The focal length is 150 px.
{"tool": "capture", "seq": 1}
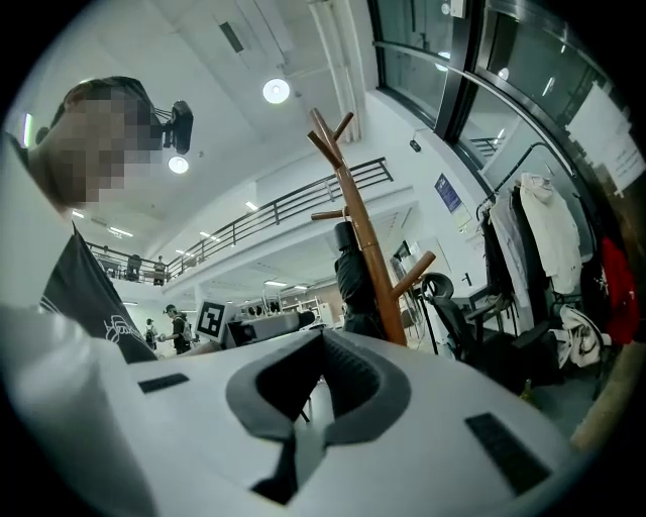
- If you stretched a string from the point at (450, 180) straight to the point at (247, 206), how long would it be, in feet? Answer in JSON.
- {"estimate_ft": 17.5}
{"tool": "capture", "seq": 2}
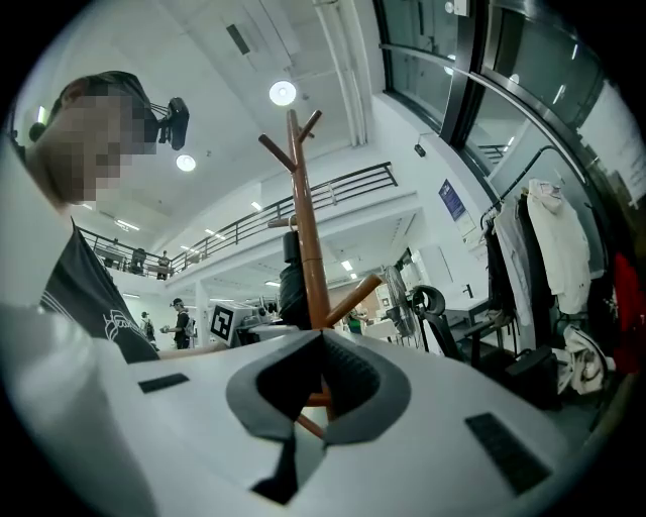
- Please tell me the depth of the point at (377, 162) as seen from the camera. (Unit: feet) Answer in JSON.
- {"estimate_ft": 9.6}
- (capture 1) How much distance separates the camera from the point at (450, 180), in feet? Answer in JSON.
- {"estimate_ft": 4.4}
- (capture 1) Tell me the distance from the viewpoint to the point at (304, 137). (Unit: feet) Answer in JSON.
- {"estimate_ft": 11.6}
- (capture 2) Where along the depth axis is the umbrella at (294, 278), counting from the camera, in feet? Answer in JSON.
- {"estimate_ft": 0.8}
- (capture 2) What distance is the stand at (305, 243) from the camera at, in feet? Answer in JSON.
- {"estimate_ft": 0.7}
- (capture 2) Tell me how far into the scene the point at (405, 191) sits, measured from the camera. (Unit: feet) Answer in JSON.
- {"estimate_ft": 7.5}
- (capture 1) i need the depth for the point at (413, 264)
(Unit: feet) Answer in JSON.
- {"estimate_ft": 8.2}
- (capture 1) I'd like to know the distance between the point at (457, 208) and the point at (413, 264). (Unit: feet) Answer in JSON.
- {"estimate_ft": 4.3}
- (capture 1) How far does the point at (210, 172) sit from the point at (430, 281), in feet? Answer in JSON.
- {"estimate_ft": 18.3}
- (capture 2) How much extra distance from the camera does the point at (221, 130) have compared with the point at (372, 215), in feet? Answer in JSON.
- {"estimate_ft": 1.3}
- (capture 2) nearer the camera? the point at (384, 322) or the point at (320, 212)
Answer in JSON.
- {"estimate": "point at (320, 212)"}
